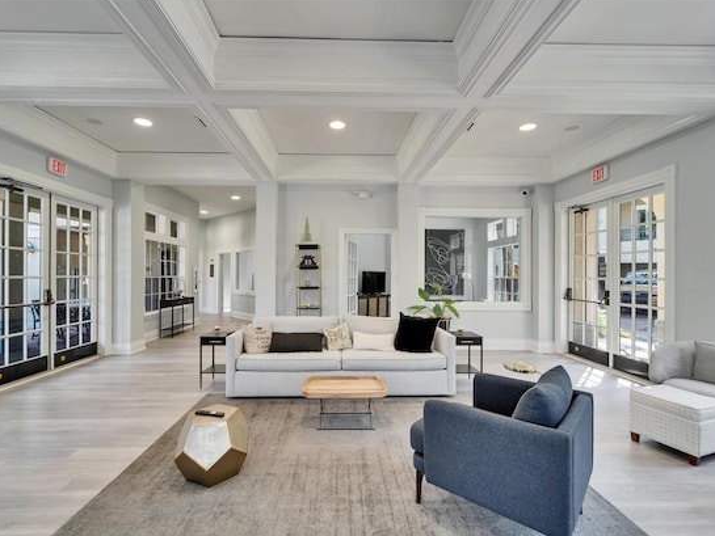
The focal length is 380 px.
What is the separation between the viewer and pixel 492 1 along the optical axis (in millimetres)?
2435

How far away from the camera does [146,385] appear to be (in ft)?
14.3

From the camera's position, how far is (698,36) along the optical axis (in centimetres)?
301

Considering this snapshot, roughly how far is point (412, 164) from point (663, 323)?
3.48m

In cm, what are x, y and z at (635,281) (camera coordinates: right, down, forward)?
(346, 17, 484)

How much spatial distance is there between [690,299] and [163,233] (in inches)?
330

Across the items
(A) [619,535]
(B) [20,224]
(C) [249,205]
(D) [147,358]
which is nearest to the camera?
(A) [619,535]

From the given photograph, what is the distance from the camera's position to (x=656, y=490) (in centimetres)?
239

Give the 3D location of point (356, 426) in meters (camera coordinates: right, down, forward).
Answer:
(-0.01, 1.36, 3.28)

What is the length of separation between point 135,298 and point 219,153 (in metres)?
2.73

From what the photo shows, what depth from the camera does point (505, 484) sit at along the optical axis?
1799mm

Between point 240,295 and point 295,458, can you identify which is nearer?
point 295,458

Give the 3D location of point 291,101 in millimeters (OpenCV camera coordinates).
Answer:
(-564, -1425, 3297)

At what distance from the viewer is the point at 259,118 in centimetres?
451

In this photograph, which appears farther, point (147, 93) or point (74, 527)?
point (147, 93)

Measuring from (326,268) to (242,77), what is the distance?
3755 millimetres

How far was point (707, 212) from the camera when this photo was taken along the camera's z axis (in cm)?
378

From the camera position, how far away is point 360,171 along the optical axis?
235 inches

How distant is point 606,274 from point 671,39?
312cm

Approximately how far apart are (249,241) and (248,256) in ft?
1.67

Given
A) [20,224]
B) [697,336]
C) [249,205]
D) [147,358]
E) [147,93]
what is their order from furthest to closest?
[249,205] > [147,358] > [20,224] > [697,336] > [147,93]

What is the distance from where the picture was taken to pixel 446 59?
3.14m

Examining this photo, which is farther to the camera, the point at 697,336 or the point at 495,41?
the point at 697,336
